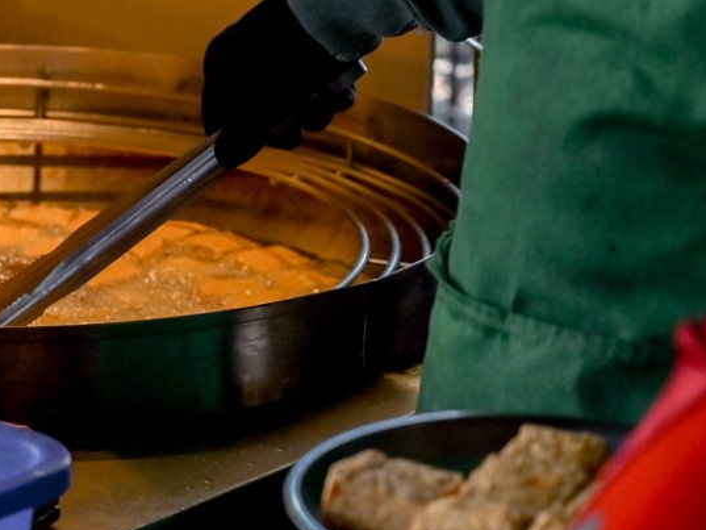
The distance from the camera to the black glove comes out to 2.40 metres.
Between the large round wok and the metal tongs, the one more in the foreground is the metal tongs.
The round metal plate sits 1.94 metres from the camera.
The distance from the camera to the point at (x=86, y=0) is 3.29 metres.
The point at (x=53, y=184) appears at a camera distance of 3.10 metres.
A string stretched from the round metal plate @ (x=427, y=450) to the metal tongs @ (x=133, y=217) would measure 0.54 metres.
The z-distance from the camera to the point at (x=226, y=504) is 2.32 metres.
From where the picture was taken, the point at (x=187, y=405) is about 2.38 metres away.
